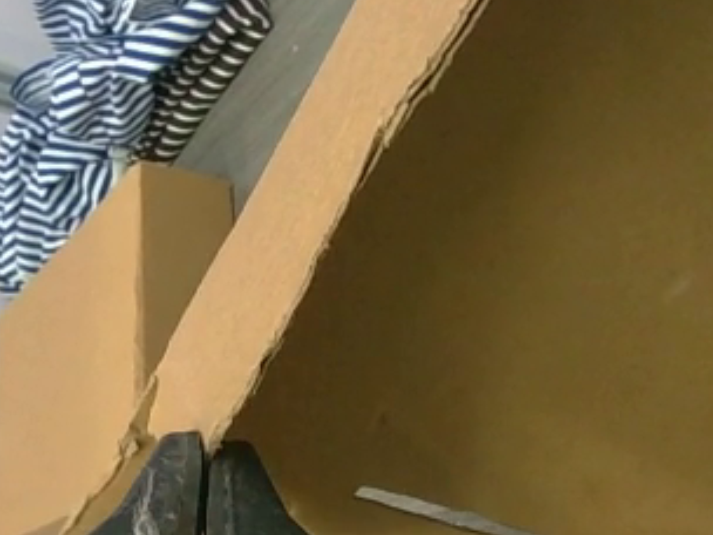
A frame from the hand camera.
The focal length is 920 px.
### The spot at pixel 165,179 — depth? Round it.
51 centimeters, roughly.

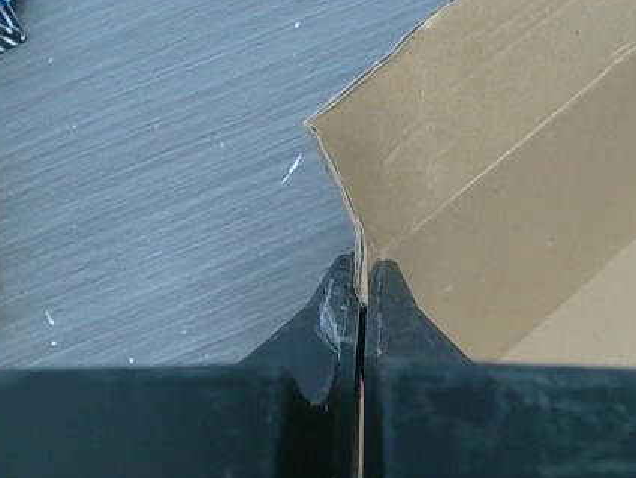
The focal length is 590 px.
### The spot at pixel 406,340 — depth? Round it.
9 centimeters, roughly.

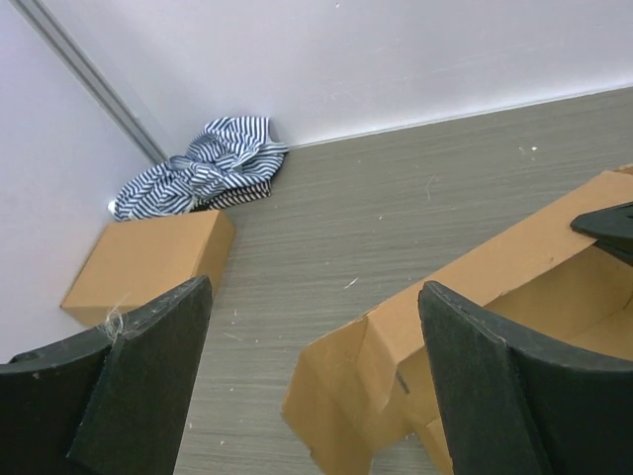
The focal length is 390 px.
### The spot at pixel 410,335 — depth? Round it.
31 centimeters, roughly.

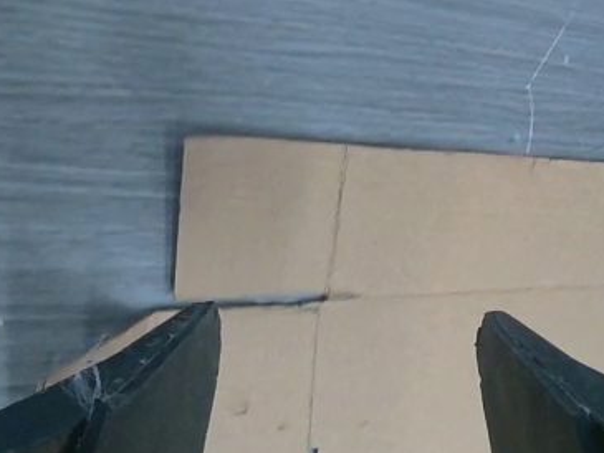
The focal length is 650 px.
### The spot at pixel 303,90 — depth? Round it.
23 centimeters, roughly.

